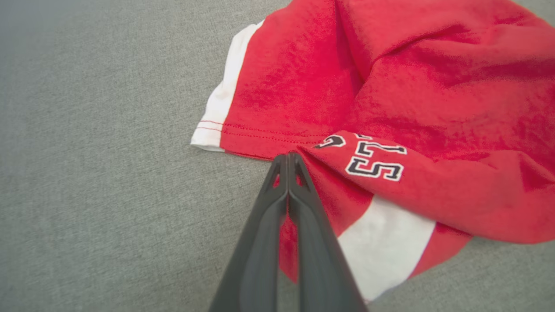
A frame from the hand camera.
From where the picture was taken, the spot at pixel x=242, y=164 is about 0.146 metres away.
The camera sees the spot at pixel x=72, y=11 at a depth of 0.220 metres.
The extra depth of the spot at pixel x=159, y=39 over the spot at pixel x=89, y=216 is 0.050 metres.
In the real scene, the spot at pixel x=159, y=39 and the spot at pixel x=91, y=296 are separated by 0.202 metres, point to point.
